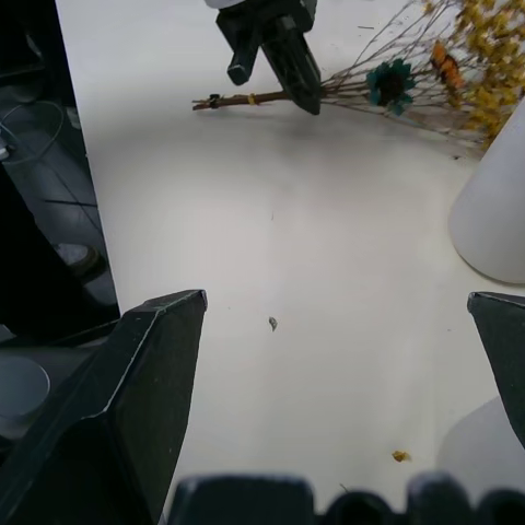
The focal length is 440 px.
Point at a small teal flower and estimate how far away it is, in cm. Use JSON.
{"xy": [392, 80], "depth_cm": 32.8}
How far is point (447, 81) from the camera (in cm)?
33.1
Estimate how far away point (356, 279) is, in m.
0.291
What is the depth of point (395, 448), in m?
0.235
